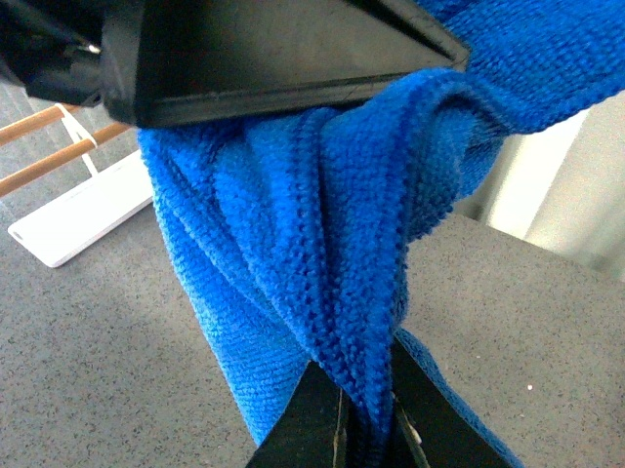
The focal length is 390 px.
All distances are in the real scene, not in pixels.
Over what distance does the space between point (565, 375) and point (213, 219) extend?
0.40 meters

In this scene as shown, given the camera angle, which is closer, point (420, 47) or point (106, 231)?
point (420, 47)

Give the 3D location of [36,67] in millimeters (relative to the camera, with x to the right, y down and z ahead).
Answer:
(-61, -38, 85)

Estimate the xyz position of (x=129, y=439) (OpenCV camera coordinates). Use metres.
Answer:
(-0.157, 0.172, 0.329)

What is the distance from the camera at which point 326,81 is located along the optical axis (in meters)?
0.08

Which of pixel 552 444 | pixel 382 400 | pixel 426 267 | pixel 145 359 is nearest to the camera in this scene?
pixel 382 400

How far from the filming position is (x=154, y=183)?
90 mm

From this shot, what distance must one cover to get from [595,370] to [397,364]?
0.40 meters

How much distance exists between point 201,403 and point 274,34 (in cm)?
35.0

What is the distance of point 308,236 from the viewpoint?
0.223ft

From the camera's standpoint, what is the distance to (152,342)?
0.39 m

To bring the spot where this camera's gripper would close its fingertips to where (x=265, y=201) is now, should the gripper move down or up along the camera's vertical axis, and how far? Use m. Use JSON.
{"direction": "up", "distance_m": 0.030}

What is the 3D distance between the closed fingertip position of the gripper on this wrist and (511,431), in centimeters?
31.6

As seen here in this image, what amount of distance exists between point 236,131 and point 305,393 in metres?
0.05

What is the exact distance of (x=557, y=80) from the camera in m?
0.08

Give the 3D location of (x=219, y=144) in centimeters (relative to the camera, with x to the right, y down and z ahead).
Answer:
(-2.0, -2.0, 8.2)

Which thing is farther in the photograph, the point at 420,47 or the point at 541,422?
the point at 541,422

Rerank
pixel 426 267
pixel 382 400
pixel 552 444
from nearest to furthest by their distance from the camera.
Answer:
1. pixel 382 400
2. pixel 552 444
3. pixel 426 267

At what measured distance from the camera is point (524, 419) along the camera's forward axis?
337 millimetres

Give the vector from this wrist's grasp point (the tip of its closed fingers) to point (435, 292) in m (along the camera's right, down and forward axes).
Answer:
(0.129, 0.038, 0.334)

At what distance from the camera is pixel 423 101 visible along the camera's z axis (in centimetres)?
6.7

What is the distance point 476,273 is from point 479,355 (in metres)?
0.11

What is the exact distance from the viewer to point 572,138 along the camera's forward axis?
1.227 feet

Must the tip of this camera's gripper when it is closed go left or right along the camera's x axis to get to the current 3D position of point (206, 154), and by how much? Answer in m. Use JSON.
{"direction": "left", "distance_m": 0.030}

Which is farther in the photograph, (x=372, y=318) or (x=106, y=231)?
(x=106, y=231)

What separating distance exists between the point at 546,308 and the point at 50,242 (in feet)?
1.92

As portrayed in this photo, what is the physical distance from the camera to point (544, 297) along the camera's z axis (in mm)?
424
